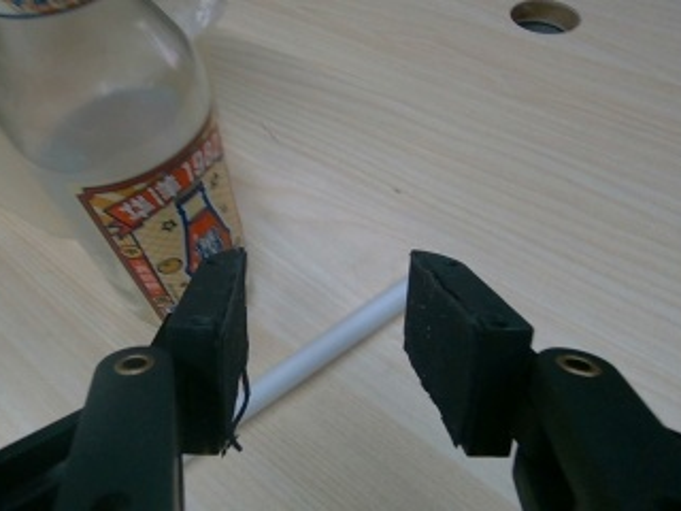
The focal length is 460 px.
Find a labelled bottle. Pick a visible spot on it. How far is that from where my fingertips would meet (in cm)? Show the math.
Where the fingertips would meet: pixel (323, 282), depth ≈ 11.2 cm
Labelled bottle: pixel (96, 81), depth ≈ 13.4 cm
Forward = object depth - fingertip depth = 13.4 - 11.2 = 2.2 cm
Right of the fingertips ≈ -6.4 cm
Down from the fingertips ≈ -5.7 cm
Straight-line distance = sqrt(forward^2 + right^2 + down^2) = sqrt(2.2^2 + (-6.4)^2 + (-5.7)^2) = 8.8 cm
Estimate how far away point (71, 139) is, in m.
0.138
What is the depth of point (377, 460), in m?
0.184
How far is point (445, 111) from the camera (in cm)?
29.6
